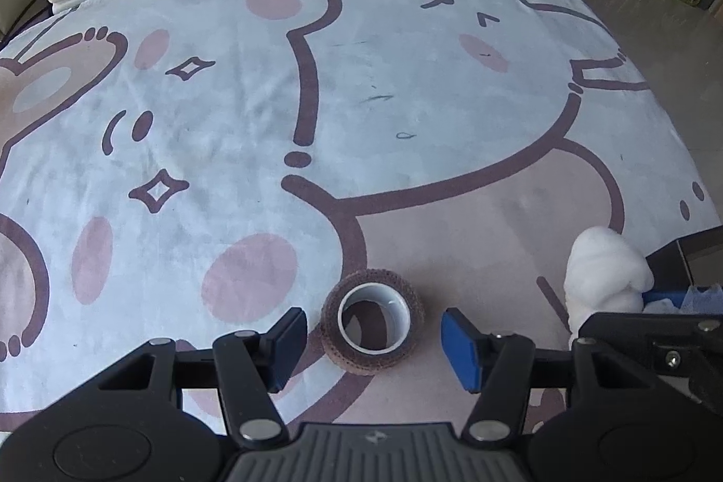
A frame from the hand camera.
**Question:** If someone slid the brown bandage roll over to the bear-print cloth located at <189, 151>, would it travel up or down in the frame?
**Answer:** Up.

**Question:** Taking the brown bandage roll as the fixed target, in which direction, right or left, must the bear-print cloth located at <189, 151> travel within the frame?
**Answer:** Right.

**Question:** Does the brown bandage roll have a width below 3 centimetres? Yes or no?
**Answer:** No.

